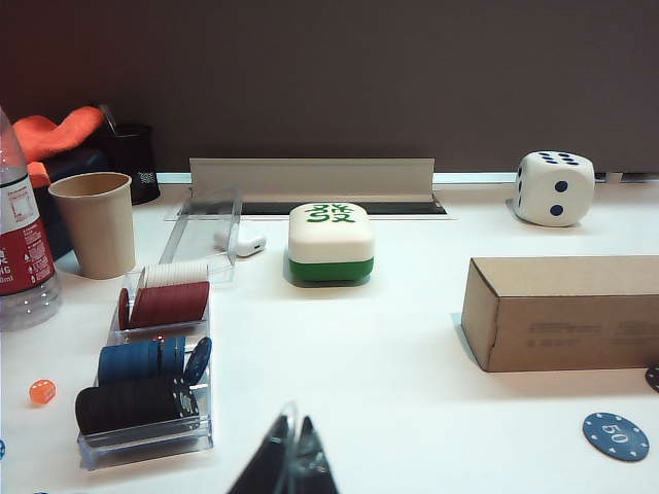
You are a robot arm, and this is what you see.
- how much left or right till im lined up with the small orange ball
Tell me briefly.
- Should be 0.199 metres to the left.
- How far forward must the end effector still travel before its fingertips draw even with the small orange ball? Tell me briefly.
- Looks like 0.172 metres.
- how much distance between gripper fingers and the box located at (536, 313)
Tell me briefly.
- My estimate: 0.289 metres.
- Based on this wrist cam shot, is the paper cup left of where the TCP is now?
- Yes.
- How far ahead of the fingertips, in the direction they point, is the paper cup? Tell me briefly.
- I'd say 0.346 metres.
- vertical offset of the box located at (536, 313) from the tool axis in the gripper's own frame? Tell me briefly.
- It's 0.127 metres down.
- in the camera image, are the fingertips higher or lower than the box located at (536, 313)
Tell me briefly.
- In the camera image, the fingertips appear lower than the box located at (536, 313).
